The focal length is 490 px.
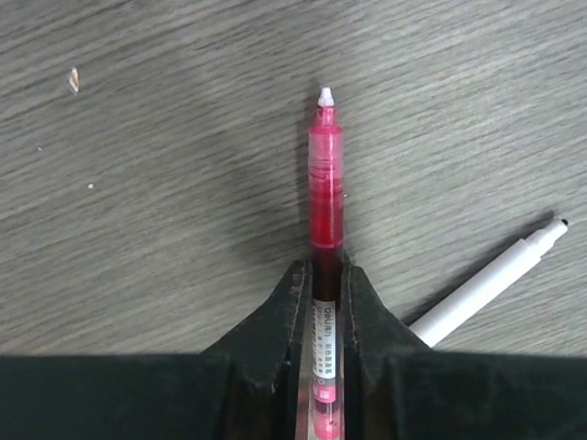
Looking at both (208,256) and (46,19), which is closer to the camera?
(46,19)

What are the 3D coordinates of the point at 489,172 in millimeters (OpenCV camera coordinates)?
(58, -14, 141)

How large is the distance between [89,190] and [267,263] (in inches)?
2.13

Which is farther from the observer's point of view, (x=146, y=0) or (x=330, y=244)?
(x=330, y=244)

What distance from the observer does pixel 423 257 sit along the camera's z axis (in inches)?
5.99

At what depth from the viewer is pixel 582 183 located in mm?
145

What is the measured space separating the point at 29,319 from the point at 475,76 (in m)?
0.149

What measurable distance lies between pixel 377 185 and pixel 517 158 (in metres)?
0.043

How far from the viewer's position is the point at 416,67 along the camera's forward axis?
0.128 m

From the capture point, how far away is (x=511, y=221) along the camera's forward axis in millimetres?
148

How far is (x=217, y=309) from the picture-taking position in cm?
15.6

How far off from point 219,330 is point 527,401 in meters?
0.135

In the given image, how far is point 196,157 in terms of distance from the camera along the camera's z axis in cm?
13.6

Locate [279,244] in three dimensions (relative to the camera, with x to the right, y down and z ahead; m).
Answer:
(-0.004, 0.007, 0.148)

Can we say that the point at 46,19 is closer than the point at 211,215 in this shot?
Yes

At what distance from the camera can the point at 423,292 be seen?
157 millimetres

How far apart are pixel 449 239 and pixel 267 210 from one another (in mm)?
57

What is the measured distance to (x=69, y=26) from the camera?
0.121m

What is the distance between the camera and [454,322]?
0.503ft

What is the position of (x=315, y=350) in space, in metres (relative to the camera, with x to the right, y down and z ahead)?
(0.007, 0.041, 0.154)

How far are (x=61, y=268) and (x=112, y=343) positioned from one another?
2.9cm
